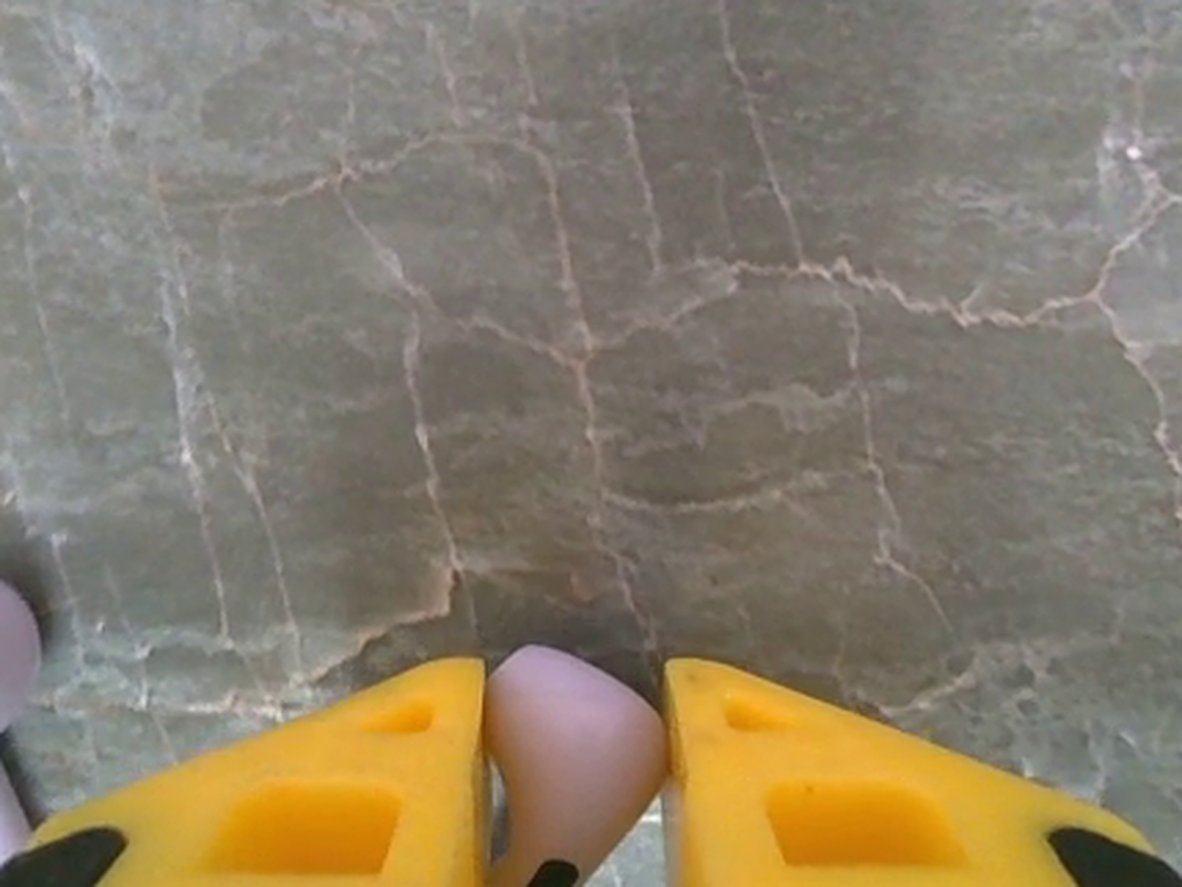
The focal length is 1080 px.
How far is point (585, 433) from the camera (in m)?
0.090
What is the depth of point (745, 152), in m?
0.083
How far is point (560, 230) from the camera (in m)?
0.087
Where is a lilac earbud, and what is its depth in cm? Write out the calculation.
Location: (577, 753)
Edges: (575, 659), (579, 884)
Apparent span = √((579 - 575)² + (884 - 659)²) = 225 px
True span ≈ 1.7 cm
Depth = focal length × true span / apparent span = 1080 × 1.7 / 225 = 8.2 cm
